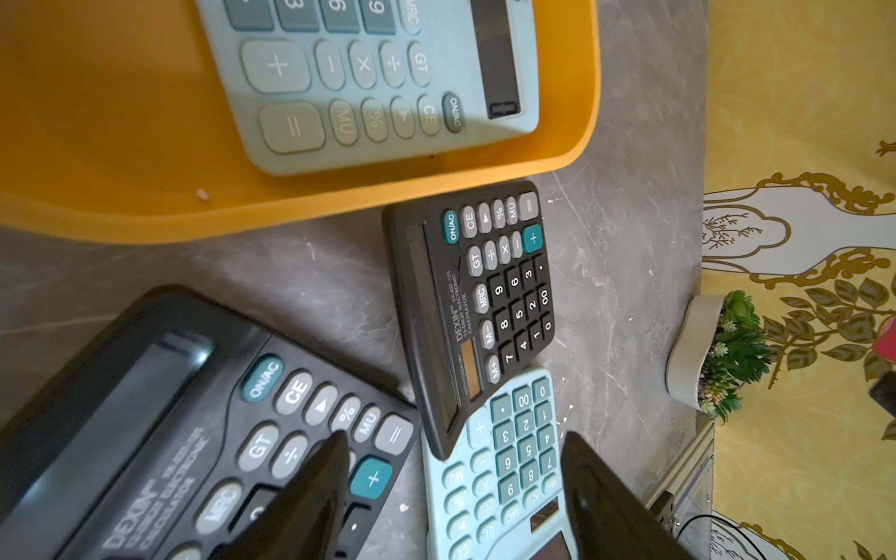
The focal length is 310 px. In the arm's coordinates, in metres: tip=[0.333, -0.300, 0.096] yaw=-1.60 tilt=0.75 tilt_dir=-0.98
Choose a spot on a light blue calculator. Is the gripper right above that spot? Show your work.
Light blue calculator: pixel (356, 82)
Where the gripper would land: (361, 374)
Error right in the image ≈ -0.003 m
Error up in the image ≈ 0.126 m
Image right, in the arm's axes = (cos(yaw), sin(yaw)) = (cos(-1.60), sin(-1.60)) = (-0.029, -1.000)
Image up, in the arm's axes = (-sin(yaw), cos(yaw)) = (1.000, -0.029)
Move = error right × image right + error up × image up = -0.003 × (-0.029, -1.000) + 0.126 × (1.000, -0.029) = (0.126, -0.001) m
New position = tip + move = (0.333, -0.300) + (0.126, -0.001) = (0.459, -0.301) m
Length of the move = √(0.126² + (-0.001)²) = 0.126 m
Lined up (within 0.02 m)? 0.126 ≥ 0.02, so no
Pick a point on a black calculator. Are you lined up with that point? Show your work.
Black calculator: pixel (465, 241)
Where the gripper would land: (361, 374)
Error right in the image ≈ 0.059 m
Error up in the image ≈ 0.061 m
Image right, in the arm's axes = (cos(yaw), sin(yaw)) = (cos(-1.60), sin(-1.60)) = (-0.029, -1.000)
Image up, in the arm's axes = (-sin(yaw), cos(yaw)) = (1.000, -0.029)
Move = error right × image right + error up × image up = 0.059 × (-0.029, -1.000) + 0.061 × (1.000, -0.029) = (0.059, -0.061) m
New position = tip + move = (0.333, -0.300) + (0.059, -0.061) = (0.392, -0.361) m
Length of the move = √(0.059² + (-0.061)²) = 0.085 m
Lined up (within 0.02 m)? 0.085 ≥ 0.02, so no
